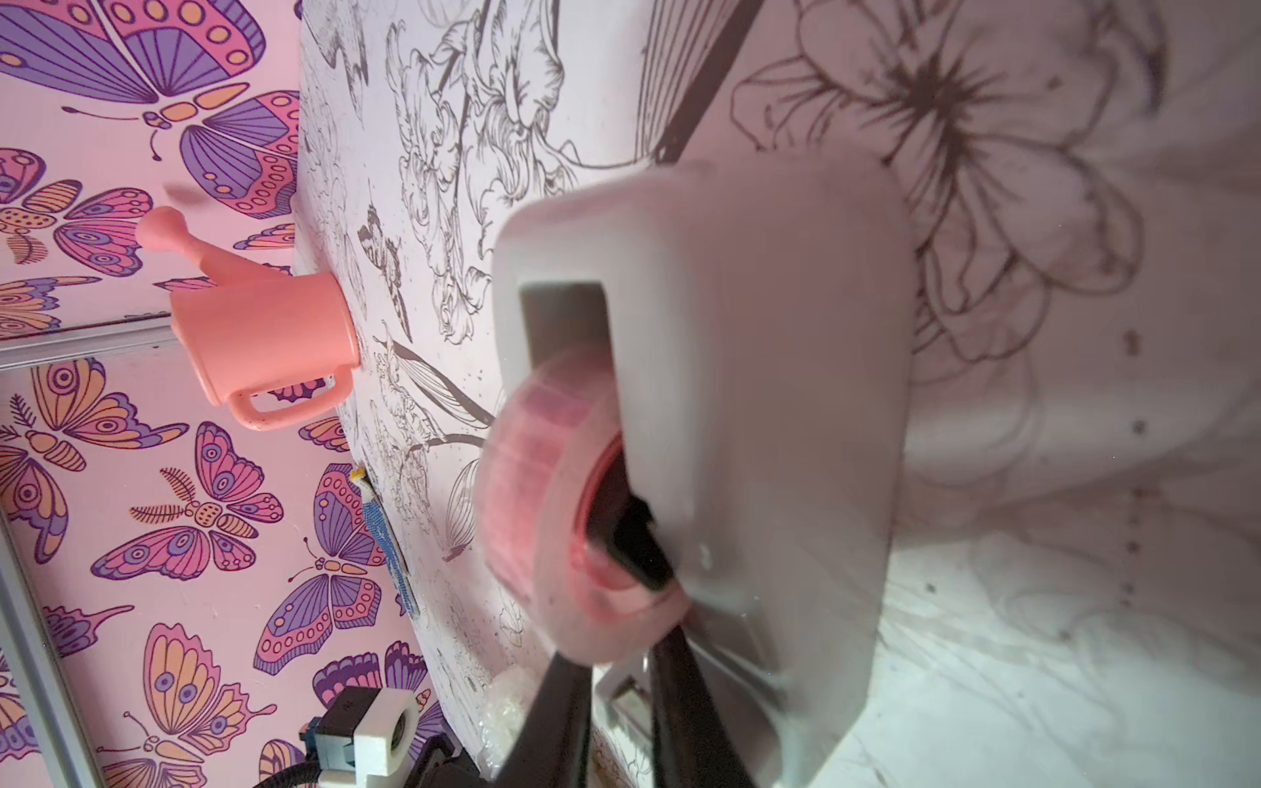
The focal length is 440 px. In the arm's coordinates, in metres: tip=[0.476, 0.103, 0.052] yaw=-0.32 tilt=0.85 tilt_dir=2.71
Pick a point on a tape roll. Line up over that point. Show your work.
Tape roll: at (553, 471)
Where the gripper would land: (735, 548)
Gap right in the image ≈ 0.008 m (measured in the arm's xy plane; from this camera angle, the point appears left of the landing spot)
Gap up in the image ≈ 0.050 m
Image right, in the arm's axes = (cos(yaw), sin(yaw)) = (cos(-0.32), sin(-0.32)) = (0.949, -0.315)
Image up, in the arm's axes = (-sin(yaw), cos(yaw)) = (0.315, 0.949)
Move = gap right × image right + gap up × image up = 0.008 × (0.949, -0.315) + 0.050 × (0.315, 0.949) = (0.023, 0.045) m
New position = tip + move = (0.476, 0.103) + (0.023, 0.045) = (0.499, 0.148) m
Distance to move = √(0.023² + 0.045²) = 0.051 m
Lined up already (within 0.02 m)? 0.051 ≥ 0.02, so no
